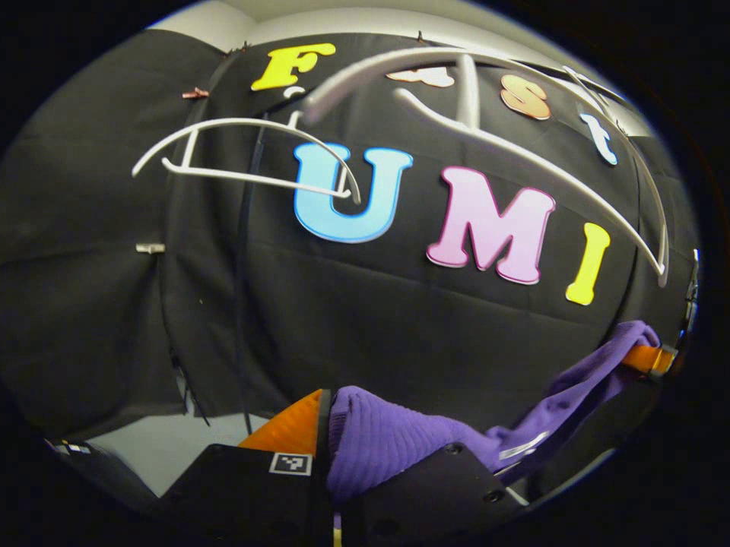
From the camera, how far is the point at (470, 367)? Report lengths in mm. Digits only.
632
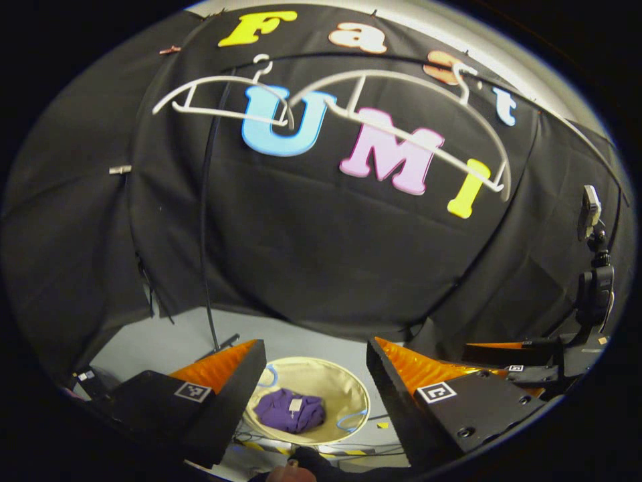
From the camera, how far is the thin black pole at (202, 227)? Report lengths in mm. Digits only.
537
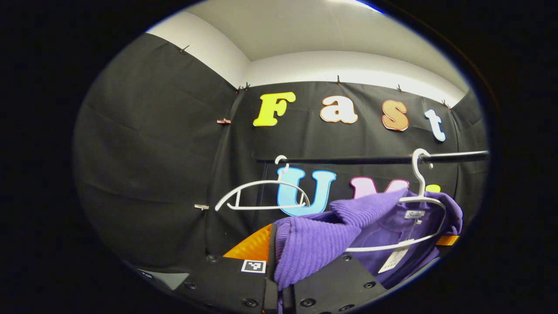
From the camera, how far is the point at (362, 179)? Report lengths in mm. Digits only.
595
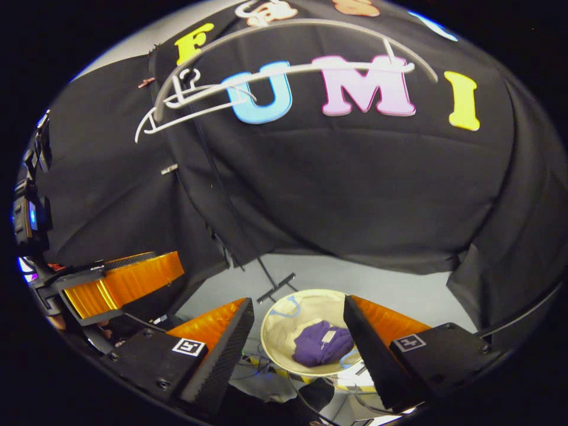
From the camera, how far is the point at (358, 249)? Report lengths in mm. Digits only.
1008
